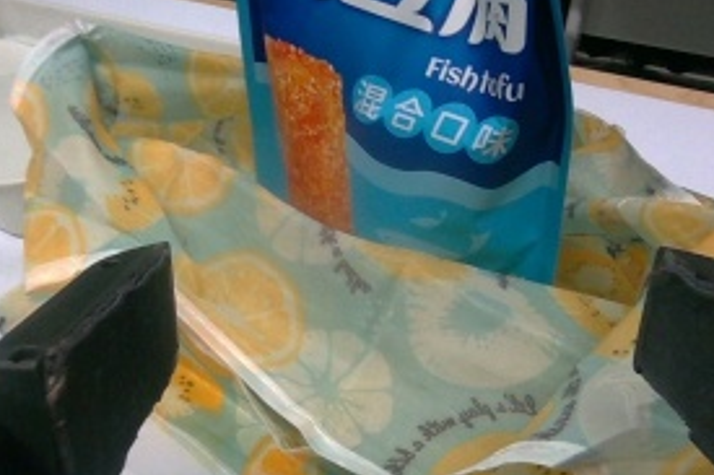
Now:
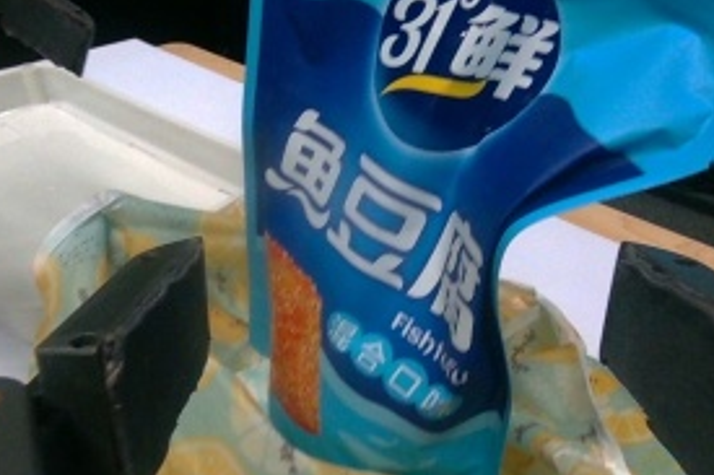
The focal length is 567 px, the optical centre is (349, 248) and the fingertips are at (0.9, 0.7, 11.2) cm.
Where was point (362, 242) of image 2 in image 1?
out of view
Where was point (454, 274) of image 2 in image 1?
out of view
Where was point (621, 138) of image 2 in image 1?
out of view
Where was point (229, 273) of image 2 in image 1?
[228, 131]
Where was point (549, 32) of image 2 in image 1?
out of view
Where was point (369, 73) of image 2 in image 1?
out of view
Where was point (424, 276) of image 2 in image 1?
[456, 8]
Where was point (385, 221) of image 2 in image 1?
out of view
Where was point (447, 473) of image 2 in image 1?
[503, 256]
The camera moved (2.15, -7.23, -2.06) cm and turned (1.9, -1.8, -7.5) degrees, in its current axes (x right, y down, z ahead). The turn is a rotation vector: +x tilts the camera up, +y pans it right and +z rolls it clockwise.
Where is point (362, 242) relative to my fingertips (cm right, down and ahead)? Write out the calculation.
In image 1: out of view, so can't triangulate
Depth ≈ 20.0 cm
Right of the camera = (x - centre x) × depth / focal length = (362 - 349) × 20.0 / 567 = 0.5 cm
Down from the camera = (y - centre y) × depth / focal length = (242 - 248) × 20.0 / 567 = -0.2 cm
From the fingertips = (right, down, depth) - fingertips = (0.5, -0.2, 20.0) - (0.9, 0.7, 11.2) = (-0.4, -0.9, 8.8) cm
Between the fingers? no
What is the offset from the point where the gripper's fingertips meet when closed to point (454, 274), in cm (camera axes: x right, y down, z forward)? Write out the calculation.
In image 1: out of view, so can't triangulate
Depth ≈ 17.5 cm
Right of the camera = (x - centre x) × depth / focal length = (454 - 349) × 17.5 / 567 = 3.2 cm
Down from the camera = (y - centre y) × depth / focal length = (274 - 248) × 17.5 / 567 = 0.8 cm
From the fingertips = (right, down, depth) - fingertips = (3.2, 0.8, 17.5) - (0.9, 0.7, 11.2) = (2.3, 0.1, 6.3) cm
Between the fingers? no
